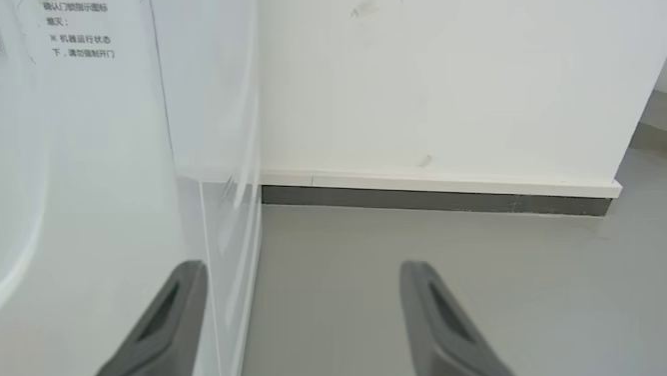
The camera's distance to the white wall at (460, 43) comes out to 0.865 meters.
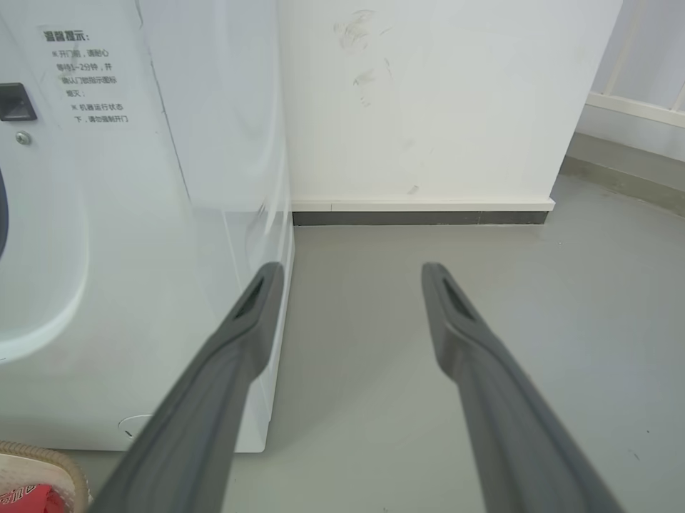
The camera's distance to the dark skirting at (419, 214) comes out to 0.950 meters.
